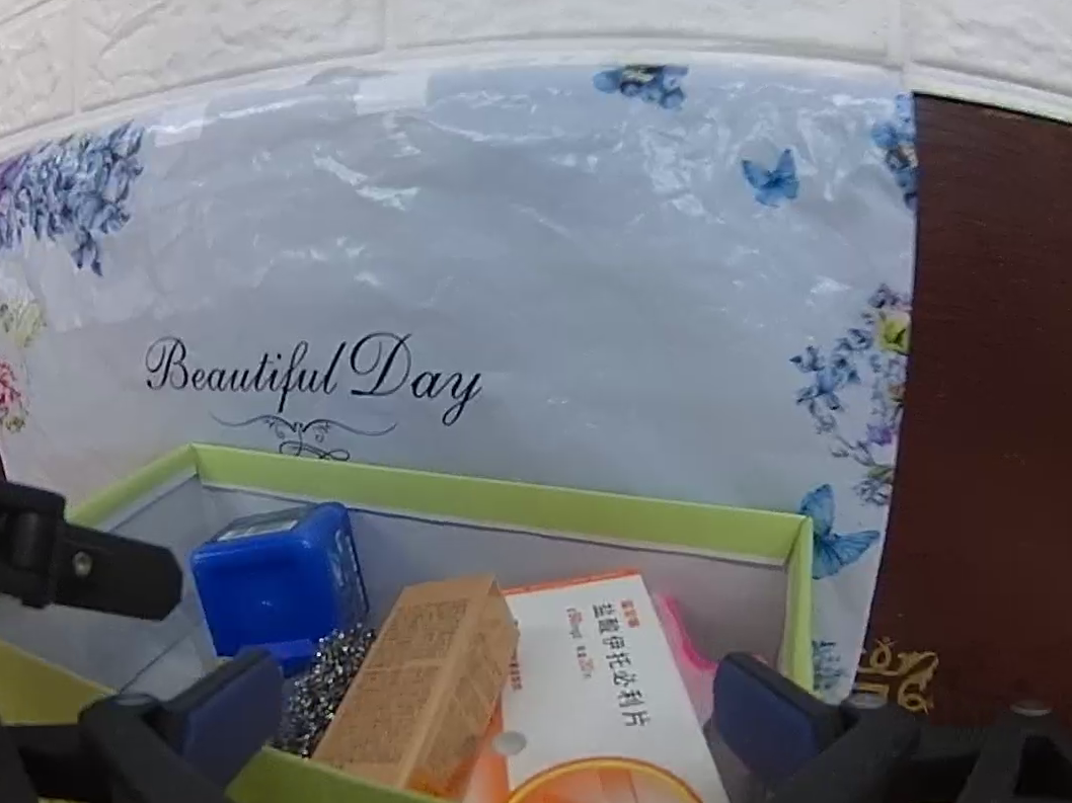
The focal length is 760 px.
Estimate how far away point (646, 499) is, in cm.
26.6
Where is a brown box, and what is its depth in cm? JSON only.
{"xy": [410, 721], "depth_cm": 17.2}
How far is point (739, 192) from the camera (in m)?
0.226
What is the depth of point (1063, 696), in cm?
23.8
